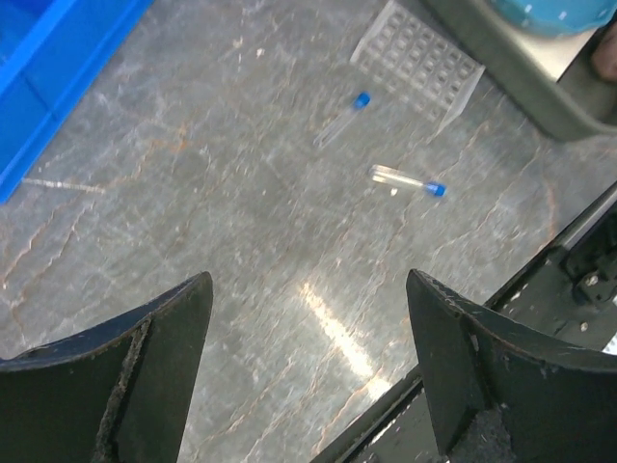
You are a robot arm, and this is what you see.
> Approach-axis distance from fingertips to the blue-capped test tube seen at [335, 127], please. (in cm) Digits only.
25.6
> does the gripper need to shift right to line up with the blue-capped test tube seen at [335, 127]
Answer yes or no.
yes
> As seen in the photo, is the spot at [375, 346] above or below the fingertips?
below
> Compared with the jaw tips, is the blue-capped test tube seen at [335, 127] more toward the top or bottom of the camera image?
top
